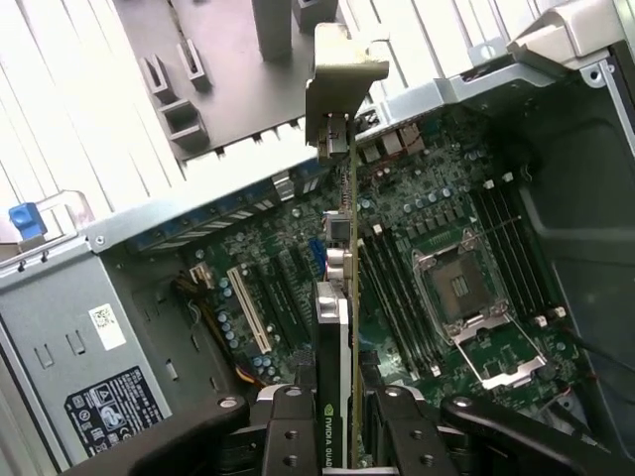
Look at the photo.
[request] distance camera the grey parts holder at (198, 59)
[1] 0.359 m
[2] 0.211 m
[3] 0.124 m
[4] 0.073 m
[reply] 1
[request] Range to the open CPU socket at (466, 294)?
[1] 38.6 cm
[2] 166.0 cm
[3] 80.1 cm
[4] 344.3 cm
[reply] 1
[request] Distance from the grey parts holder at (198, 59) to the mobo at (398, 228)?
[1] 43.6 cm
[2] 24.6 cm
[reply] 2
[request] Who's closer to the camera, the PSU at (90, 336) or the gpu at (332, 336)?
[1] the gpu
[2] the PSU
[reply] 1
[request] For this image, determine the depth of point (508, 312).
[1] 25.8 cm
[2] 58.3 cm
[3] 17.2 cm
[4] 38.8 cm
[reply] 4
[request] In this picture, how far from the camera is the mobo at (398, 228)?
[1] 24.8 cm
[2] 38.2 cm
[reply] 2
